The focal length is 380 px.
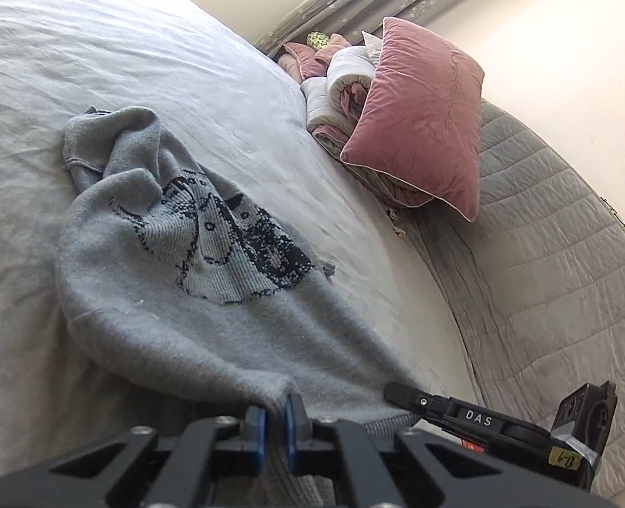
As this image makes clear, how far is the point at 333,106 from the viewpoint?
112.7cm

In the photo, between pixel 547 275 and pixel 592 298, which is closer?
pixel 592 298

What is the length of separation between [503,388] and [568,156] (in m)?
0.915

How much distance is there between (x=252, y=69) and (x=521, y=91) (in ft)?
3.962

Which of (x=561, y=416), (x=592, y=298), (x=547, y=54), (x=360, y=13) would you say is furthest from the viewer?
(x=360, y=13)

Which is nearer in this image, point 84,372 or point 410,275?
point 84,372

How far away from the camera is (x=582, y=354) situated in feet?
2.531

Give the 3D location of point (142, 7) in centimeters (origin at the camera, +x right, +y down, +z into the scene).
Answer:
(-39.0, -63.4, 73.8)

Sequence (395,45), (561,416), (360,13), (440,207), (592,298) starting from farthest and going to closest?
(360,13) > (440,207) > (395,45) > (592,298) > (561,416)

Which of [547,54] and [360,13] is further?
[360,13]

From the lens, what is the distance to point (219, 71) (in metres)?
0.820

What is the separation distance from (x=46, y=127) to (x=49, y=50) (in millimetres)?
182

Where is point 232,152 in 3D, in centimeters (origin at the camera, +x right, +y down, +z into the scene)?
(-12.1, -16.0, 57.6)

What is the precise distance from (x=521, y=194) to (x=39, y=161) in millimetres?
1311

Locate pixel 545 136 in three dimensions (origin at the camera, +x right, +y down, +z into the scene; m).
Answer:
(0.931, -0.499, 1.272)

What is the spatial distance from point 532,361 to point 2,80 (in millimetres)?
1127

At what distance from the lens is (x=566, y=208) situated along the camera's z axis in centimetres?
104.0

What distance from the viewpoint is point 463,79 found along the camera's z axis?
1048 mm

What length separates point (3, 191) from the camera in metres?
0.213

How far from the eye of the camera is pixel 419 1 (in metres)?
2.132

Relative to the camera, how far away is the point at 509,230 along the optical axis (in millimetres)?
1088

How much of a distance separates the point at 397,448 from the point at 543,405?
0.910 meters

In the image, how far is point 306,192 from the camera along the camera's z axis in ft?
2.379
